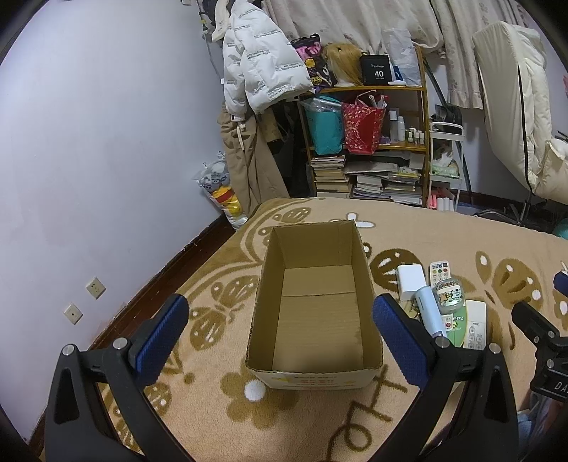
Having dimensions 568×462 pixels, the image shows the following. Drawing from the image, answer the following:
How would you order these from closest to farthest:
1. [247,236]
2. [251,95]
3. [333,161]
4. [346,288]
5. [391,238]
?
[346,288] → [391,238] → [247,236] → [251,95] → [333,161]

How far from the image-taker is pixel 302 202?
0.699 metres

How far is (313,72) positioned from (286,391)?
3.990 ft

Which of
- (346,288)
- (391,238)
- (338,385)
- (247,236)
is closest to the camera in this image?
(338,385)

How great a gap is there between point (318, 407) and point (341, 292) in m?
0.205

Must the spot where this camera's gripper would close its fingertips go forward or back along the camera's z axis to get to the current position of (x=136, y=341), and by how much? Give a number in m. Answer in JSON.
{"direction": "back", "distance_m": 0.068}

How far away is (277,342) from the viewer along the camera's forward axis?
0.318 meters

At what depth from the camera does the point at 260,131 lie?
1.117 metres

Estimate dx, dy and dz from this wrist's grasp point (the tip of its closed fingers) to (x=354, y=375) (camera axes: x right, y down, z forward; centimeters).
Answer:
(7.6, 11.3, 5.2)

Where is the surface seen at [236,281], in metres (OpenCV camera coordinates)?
(-0.097, 0.109, 0.467)

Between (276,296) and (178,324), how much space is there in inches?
10.93

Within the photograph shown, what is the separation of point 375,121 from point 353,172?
1.126ft

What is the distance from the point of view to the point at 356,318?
1.062 ft

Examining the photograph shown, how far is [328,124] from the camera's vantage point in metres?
0.986

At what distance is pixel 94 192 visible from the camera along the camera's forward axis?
750mm

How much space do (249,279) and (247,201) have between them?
88.2 centimetres

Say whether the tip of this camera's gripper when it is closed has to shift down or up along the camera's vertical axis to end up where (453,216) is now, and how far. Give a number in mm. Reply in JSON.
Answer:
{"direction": "up", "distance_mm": 77}

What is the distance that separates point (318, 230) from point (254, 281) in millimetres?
179

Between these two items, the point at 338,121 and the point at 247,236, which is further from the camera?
the point at 338,121

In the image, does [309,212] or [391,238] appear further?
[309,212]

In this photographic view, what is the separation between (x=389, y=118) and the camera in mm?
934

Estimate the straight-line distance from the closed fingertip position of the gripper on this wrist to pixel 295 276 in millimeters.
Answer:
298

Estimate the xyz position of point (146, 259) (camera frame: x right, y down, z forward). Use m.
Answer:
(-0.748, 0.149, 1.045)

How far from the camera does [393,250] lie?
1.388ft

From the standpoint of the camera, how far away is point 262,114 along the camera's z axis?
1.086 metres

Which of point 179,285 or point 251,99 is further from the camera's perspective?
point 179,285

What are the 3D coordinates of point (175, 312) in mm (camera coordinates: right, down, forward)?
(-48, 36, 87)
